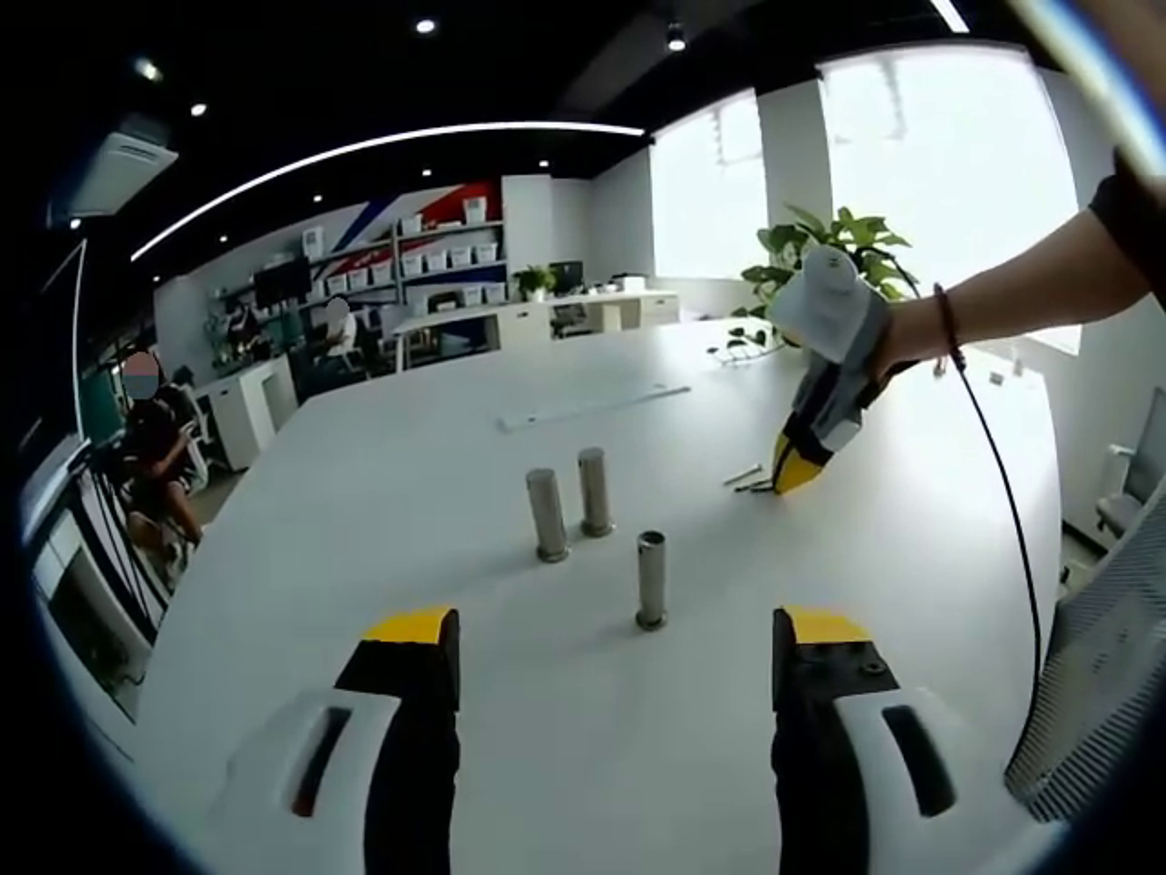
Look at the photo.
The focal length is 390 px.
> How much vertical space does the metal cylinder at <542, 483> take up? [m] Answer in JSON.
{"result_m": 0.065}
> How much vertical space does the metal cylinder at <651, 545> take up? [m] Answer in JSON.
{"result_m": 0.062}
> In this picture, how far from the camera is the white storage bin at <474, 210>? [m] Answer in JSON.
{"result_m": 4.416}
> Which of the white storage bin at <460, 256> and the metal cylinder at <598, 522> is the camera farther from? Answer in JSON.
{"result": "white storage bin"}
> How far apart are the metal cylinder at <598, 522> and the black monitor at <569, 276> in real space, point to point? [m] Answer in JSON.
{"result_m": 3.833}
